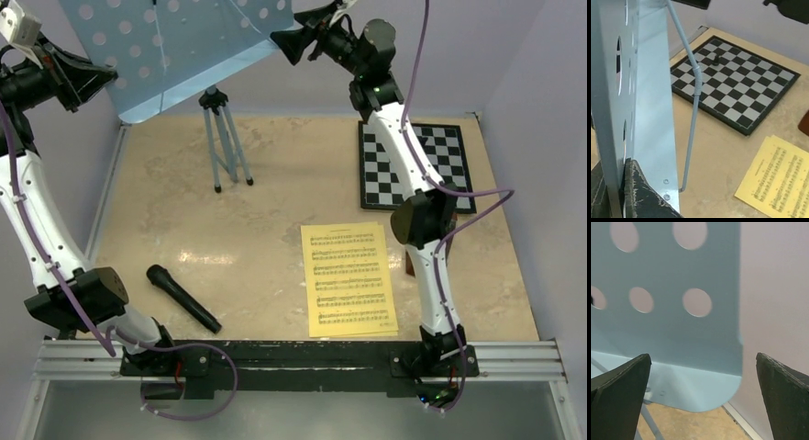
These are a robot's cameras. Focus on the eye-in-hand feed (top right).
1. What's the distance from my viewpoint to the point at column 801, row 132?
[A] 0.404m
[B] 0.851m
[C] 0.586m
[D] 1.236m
B
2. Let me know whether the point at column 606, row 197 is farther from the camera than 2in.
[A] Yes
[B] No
A
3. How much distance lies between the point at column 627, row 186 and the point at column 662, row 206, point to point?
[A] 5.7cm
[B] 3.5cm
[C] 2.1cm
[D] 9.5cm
C
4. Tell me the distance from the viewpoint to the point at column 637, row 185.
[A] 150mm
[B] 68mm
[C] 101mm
C
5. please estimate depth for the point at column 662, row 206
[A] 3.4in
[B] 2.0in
A
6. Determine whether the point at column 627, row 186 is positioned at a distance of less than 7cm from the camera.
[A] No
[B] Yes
A
